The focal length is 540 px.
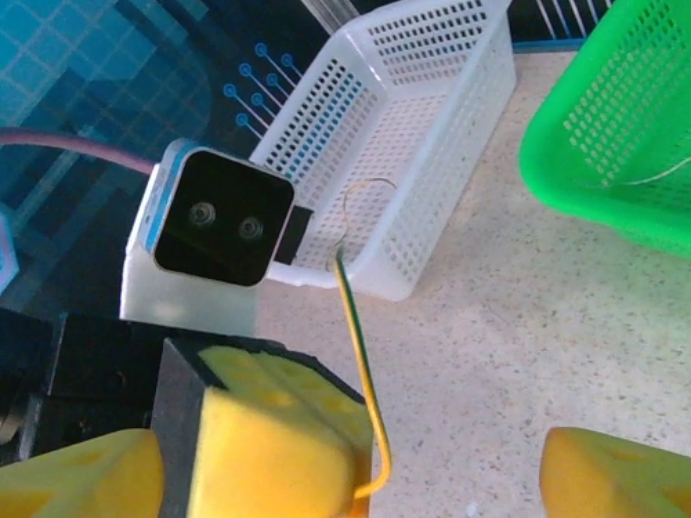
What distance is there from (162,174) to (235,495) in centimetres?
10.7

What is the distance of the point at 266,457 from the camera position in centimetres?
11.7

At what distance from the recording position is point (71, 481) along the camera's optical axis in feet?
0.239

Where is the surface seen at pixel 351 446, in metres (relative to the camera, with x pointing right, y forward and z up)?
(0.001, 0.119, -0.041)

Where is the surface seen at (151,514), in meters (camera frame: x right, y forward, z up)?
(-0.033, 0.092, -0.044)

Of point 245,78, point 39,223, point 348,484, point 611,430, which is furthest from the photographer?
point 245,78

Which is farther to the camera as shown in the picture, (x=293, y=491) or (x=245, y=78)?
(x=245, y=78)

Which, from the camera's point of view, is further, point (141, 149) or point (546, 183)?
point (141, 149)

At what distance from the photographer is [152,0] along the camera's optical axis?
2.150ft

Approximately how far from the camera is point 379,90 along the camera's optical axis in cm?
69.8

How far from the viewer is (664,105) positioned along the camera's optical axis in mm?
422

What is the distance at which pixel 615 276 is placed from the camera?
1.279 feet

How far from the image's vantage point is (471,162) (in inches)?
20.67

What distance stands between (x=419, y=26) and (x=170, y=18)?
0.313 metres

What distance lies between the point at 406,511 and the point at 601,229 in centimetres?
25.8

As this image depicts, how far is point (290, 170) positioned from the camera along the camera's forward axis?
644 mm

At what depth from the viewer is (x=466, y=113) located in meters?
0.483

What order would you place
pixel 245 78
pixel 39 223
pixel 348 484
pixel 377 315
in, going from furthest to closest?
pixel 245 78 > pixel 39 223 > pixel 377 315 > pixel 348 484

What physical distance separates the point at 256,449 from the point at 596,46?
0.389m

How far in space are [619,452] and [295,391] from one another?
0.084 m

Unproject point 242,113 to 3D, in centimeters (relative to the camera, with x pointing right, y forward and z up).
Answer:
(-14.4, 75.6, 20.4)

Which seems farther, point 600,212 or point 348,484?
point 600,212

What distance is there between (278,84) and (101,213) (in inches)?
11.89
